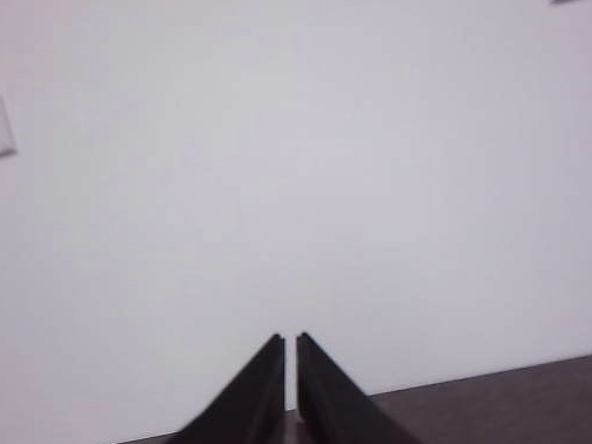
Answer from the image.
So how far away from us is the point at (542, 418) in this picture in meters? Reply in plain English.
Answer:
Close to 0.582 m.
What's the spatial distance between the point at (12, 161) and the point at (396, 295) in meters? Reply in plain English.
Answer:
Best guess: 0.604 m.
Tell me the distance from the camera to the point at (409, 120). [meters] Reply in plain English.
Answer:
I'd say 0.733 m.
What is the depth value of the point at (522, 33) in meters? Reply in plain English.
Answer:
About 0.716 m.
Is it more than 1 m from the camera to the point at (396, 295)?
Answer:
no
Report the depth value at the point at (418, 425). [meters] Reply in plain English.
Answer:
The point at (418, 425) sits about 0.624 m away.
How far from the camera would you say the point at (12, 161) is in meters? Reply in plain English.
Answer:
Its depth is about 0.803 m.
